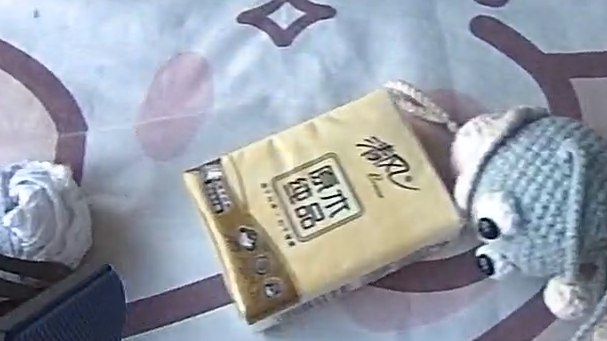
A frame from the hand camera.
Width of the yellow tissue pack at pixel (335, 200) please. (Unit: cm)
7 centimeters
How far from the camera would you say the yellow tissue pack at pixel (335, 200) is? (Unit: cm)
23 centimeters
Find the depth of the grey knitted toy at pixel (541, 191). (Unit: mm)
213 millimeters
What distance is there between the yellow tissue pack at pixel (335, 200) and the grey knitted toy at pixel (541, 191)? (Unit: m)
0.06 meters
